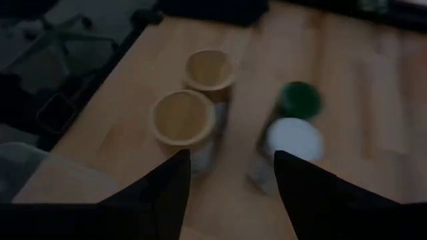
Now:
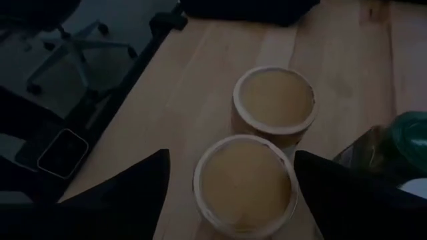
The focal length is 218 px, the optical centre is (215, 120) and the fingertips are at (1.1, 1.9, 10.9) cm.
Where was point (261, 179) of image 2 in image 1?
[191, 114]
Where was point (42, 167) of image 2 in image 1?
[39, 120]
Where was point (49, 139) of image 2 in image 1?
[46, 100]
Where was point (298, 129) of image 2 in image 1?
[220, 87]
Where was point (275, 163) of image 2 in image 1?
[201, 105]
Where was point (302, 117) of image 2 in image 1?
[223, 79]
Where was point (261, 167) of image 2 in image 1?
[192, 107]
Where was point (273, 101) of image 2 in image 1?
[207, 71]
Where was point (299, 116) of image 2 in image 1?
[222, 79]
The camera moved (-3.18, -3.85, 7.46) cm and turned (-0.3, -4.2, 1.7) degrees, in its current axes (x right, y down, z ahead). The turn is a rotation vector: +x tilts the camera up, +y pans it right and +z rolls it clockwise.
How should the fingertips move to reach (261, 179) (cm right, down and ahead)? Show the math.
Match in image 1: (191, 114)
Lens distortion: small
Corrected for the turn = (191, 114) rotated by (0.3, 4.2, -1.7) degrees = (207, 113)
Disparity in y = 113 - 179 = -66 px
Pixels from centre = 113 - 120 = -7 px
Depth = (focal length * move down - pixels from centre * move ahead) / disparity = (218 * (-3.85) - (-7) * 7.46) / (-66) = (-839.3 - (-52.22)) / (-66) = -787.08 / (-66) = 11.9 cm
Right of the camera = (x - centre x) * depth / focal length = (261 - 215) * 11.9 / 218 = 2.5 cm
Down from the camera = (y - centre y) * depth / focal length = (179 - 120) * 11.9 / 218 = 3.2 cm
From the fingertips = (right, down, depth) - fingertips = (2.5, 3.2, 11.9) - (1.1, 1.9, 10.9) = (1.4, 1.3, 1.0) cm
Between the fingers? maybe
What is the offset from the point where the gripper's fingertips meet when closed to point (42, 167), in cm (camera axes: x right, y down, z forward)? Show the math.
Match in image 1: (39, 120)
Lens distortion: small
Corrected for the turn = (39, 120) rotated by (0.3, 4.2, -1.7) degrees = (64, 124)
Disparity in y = 124 - 167 = -43 px
Pixels from centre = 124 - 120 = 4 px
Depth = (focal length * move down - pixels from centre * move ahead) / disparity = (218 * (-3.85) - 4 * 7.46) / (-43) = (-839.3 - 29.84) / (-43) = -869.14 / (-43) = 20.2 cm
Right of the camera ~ -16.3 cm
Down from the camera ~ 4.3 cm
From the fingertips = (right, down, depth) - fingertips = (-16.3, 4.3, 20.2) - (1.1, 1.9, 10.9) = (-17.4, 2.4, 9.3) cm
Between the fingers? no
